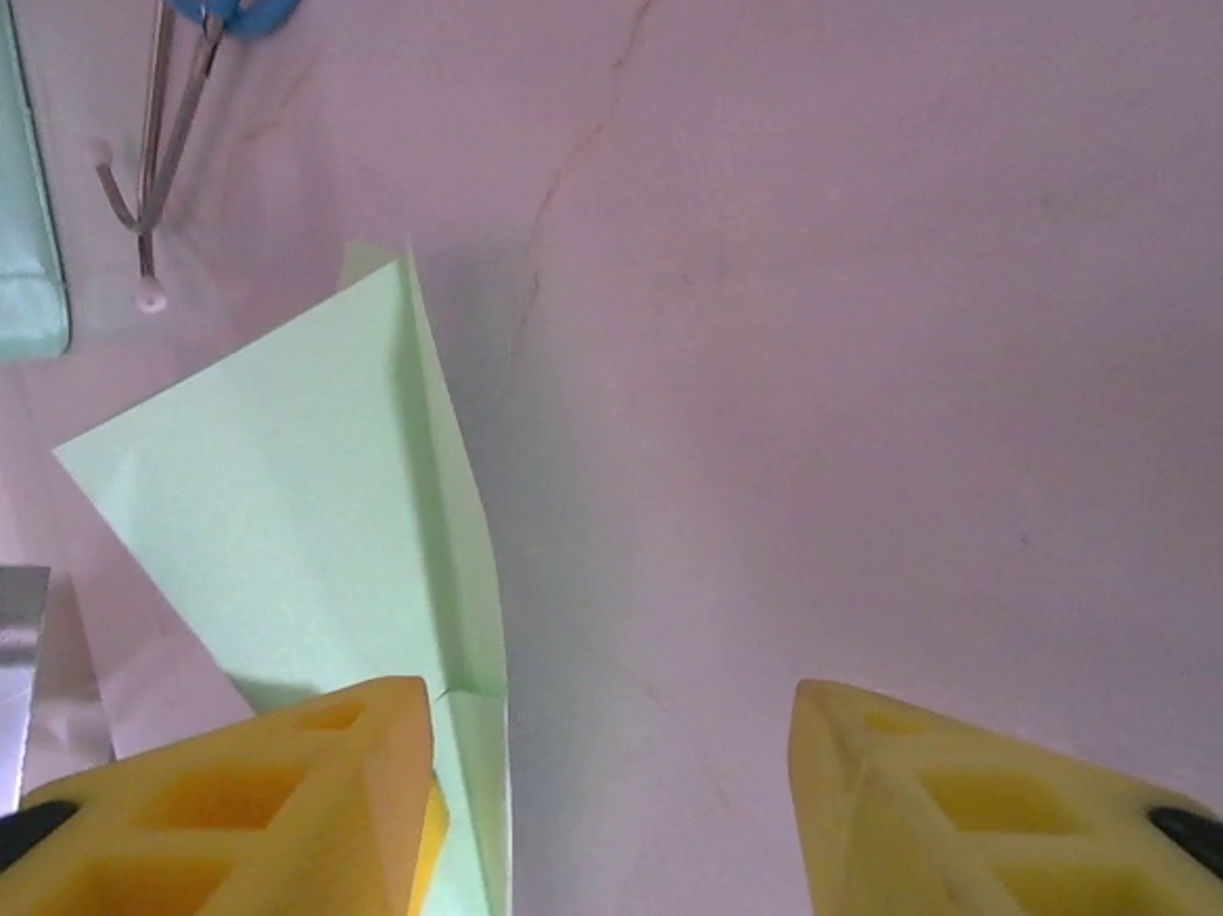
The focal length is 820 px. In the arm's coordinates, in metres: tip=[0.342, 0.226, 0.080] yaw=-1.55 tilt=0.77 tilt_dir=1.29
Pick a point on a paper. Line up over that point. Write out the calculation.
Paper: at (291, 492)
Where the gripper would land: (877, 548)
Error right in the picture ≈ -0.101 m
Error up in the picture ≈ -0.001 m
Picture right, in the arm's axes = (cos(yaw), sin(yaw)) = (cos(-1.55), sin(-1.55)) = (0.021, -1.000)
Picture up, in the arm's axes = (-sin(yaw), cos(yaw)) = (1.000, 0.021)
Move = error right * picture right + error up * picture up = -0.101 * (0.021, -1.000) + (-0.001) * (1.000, 0.021) = (-0.003, 0.101) m
New position = tip + move = (0.342, 0.226) + (-0.003, 0.101) = (0.339, 0.327) m
Distance to move = sqrt((-0.003)^2 + 0.101^2) = 0.101 m
Lined up before moving (within 0.02 m)? 0.101 >= 0.02, so no
